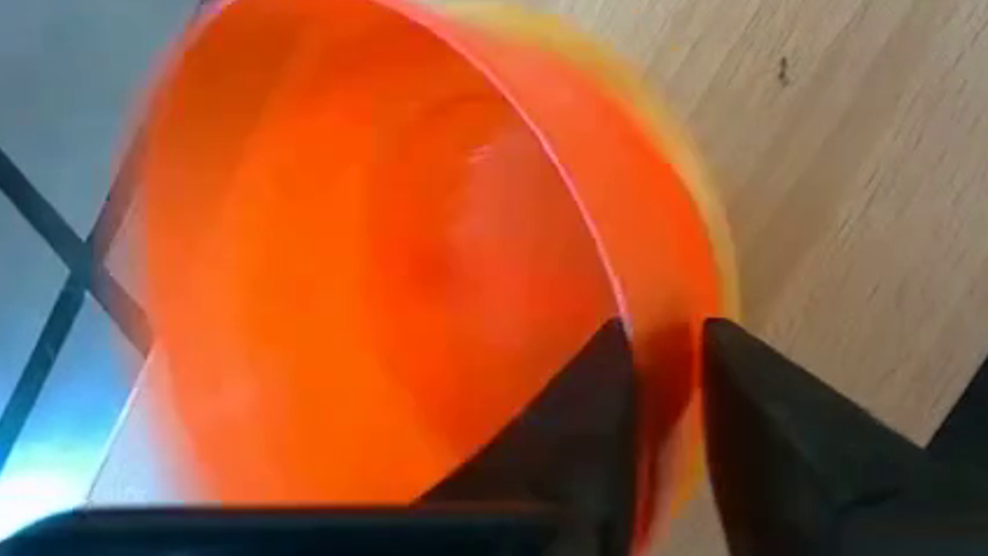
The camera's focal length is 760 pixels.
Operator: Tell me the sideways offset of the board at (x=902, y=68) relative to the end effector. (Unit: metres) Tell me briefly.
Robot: About 0.052m to the right, I think.
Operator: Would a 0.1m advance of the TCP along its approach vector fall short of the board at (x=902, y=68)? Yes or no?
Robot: No.
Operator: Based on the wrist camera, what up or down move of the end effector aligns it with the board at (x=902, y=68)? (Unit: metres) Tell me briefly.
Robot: 0.031m up relative to the gripper axis.
